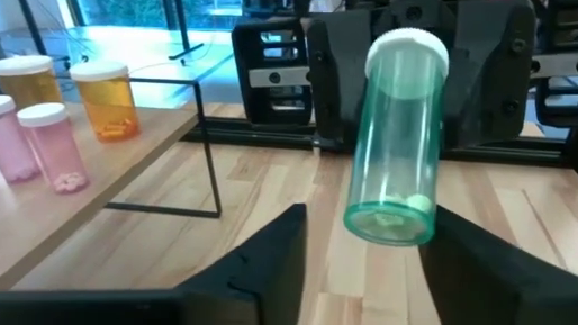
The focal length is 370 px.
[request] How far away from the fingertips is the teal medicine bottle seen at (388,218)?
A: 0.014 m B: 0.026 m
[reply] B
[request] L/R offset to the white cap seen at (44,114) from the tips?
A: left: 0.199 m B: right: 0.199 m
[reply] A
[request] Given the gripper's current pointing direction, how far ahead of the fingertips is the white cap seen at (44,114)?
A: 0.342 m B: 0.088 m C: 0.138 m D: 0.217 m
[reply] C
